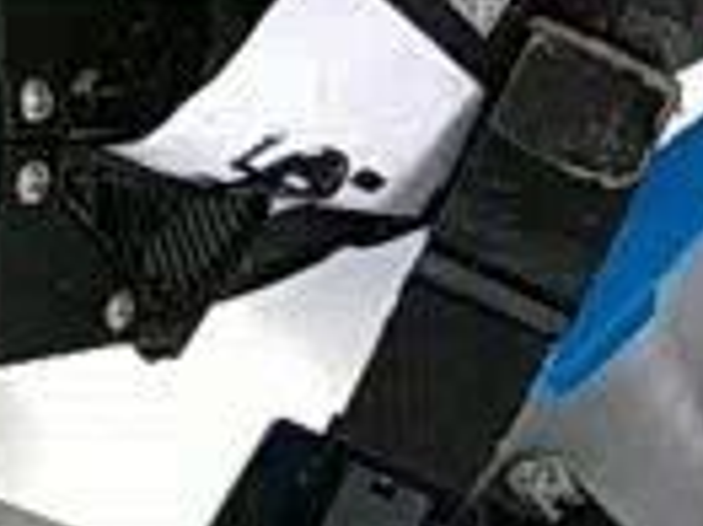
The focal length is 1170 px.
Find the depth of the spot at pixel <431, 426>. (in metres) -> around 0.224 m
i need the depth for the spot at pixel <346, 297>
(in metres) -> around 0.530 m
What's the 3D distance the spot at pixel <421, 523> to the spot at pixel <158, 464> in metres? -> around 0.311 m
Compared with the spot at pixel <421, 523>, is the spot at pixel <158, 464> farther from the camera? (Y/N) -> Y
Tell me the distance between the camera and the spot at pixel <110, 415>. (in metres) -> around 0.484 m
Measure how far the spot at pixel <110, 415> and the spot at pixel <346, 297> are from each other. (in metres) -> around 0.107 m
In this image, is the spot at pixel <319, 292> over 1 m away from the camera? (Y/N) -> N
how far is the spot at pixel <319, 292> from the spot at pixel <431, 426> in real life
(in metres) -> around 0.295 m
